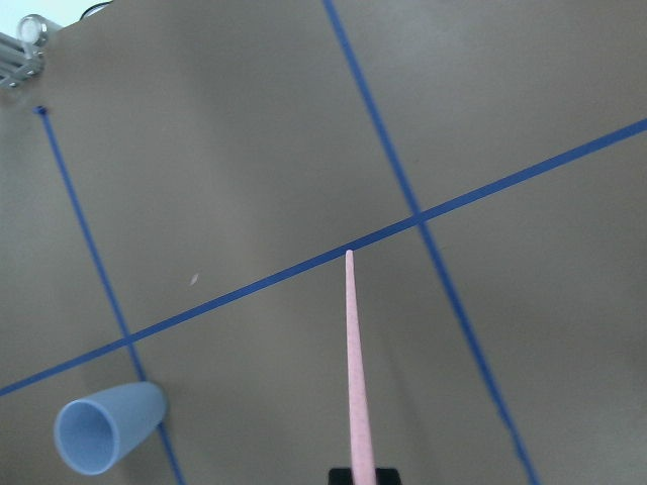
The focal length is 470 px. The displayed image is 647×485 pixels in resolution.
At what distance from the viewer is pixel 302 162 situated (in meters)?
0.52

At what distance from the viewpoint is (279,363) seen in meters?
0.53

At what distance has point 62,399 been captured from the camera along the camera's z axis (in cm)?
61.9

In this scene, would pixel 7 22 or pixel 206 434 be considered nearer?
pixel 206 434

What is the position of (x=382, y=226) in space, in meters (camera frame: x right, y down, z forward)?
(0.062, -0.015, 0.497)

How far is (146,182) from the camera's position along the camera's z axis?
0.58m

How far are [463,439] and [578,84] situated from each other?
0.37m

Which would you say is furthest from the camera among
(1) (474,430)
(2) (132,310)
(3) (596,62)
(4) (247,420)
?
(2) (132,310)

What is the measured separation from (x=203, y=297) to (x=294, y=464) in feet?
0.72

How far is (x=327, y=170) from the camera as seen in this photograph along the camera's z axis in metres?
0.51

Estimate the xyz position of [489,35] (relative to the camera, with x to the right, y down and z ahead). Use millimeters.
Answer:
(164, -204, 464)

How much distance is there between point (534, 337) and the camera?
459 mm

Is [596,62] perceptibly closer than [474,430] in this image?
Yes

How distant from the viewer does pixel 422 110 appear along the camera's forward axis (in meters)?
0.48

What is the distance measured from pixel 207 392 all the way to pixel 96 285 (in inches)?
7.91

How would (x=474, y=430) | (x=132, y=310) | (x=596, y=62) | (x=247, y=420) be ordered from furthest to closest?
(x=132, y=310)
(x=247, y=420)
(x=474, y=430)
(x=596, y=62)

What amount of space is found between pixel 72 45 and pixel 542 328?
652 mm

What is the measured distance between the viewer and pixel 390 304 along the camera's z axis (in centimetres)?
49.7

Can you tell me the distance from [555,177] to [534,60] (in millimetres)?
116

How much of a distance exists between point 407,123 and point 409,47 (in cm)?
7.8

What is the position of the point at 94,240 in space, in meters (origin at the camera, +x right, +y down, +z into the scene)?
(-0.295, 0.000, 0.599)

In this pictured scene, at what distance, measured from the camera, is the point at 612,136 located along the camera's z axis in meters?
0.44

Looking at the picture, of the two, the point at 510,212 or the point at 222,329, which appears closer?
the point at 510,212
